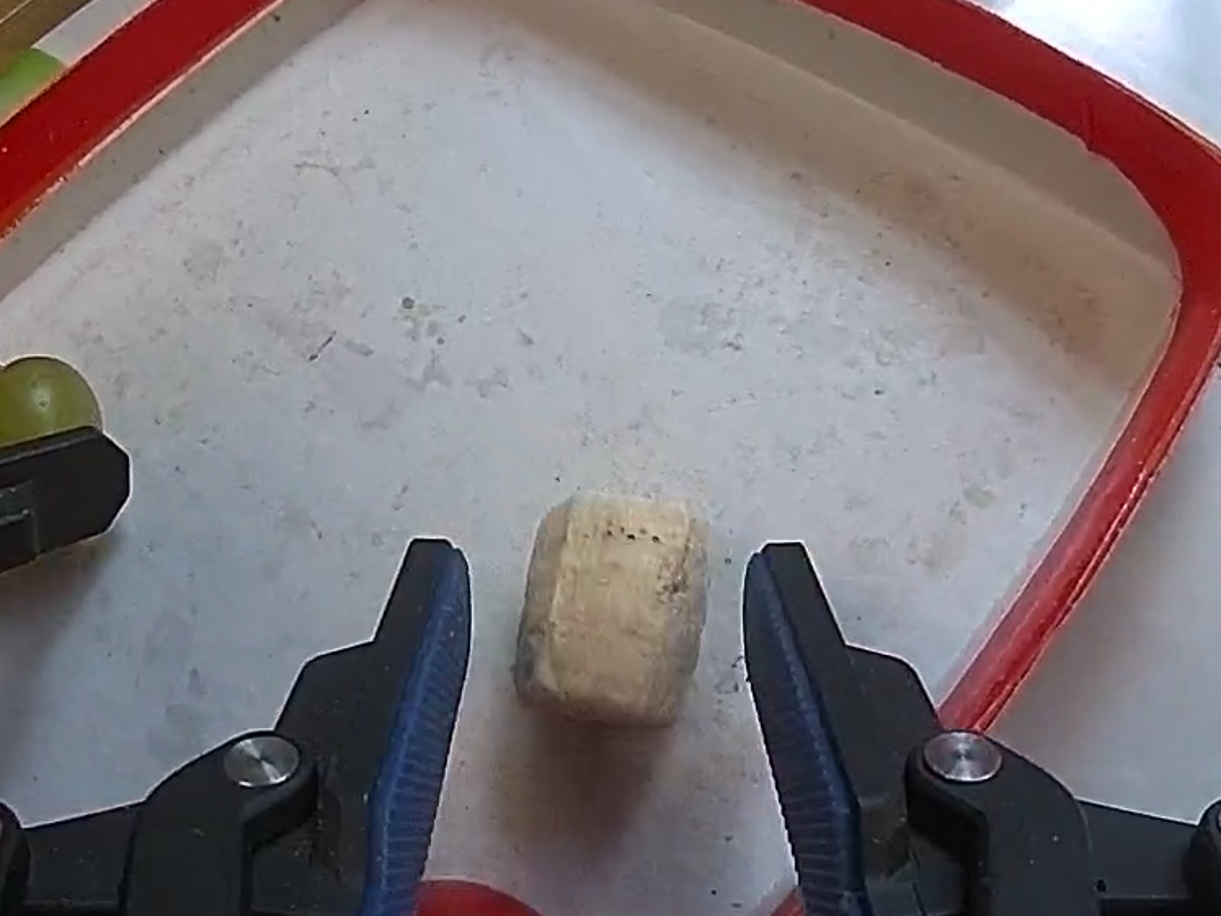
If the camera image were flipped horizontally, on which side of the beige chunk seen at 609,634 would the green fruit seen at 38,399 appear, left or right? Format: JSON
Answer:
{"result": "right"}
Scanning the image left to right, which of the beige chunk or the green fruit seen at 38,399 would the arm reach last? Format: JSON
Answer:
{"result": "the beige chunk"}
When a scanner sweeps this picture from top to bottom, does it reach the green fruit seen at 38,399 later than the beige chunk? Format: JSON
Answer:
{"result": "no"}
